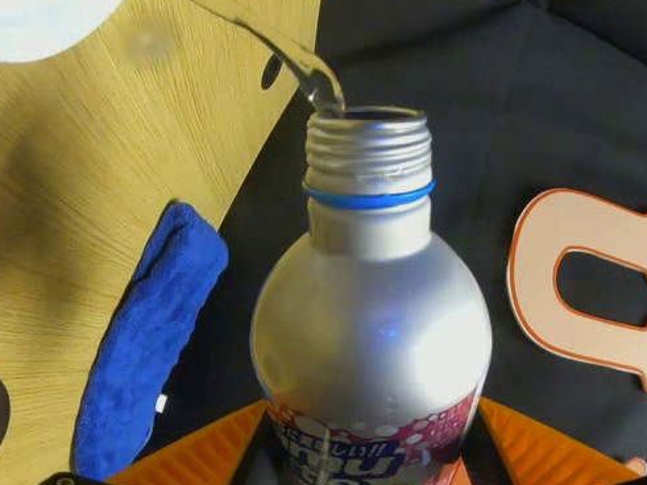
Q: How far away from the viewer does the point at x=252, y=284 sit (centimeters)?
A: Approximately 52 centimeters
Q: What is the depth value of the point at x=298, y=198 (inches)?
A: Approximately 22 inches
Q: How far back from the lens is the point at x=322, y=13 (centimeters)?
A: Approximately 65 centimeters
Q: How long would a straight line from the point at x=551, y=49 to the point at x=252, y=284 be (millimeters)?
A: Approximately 676 millimeters
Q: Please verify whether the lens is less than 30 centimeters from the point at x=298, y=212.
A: No
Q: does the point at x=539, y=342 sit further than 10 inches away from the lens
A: Yes
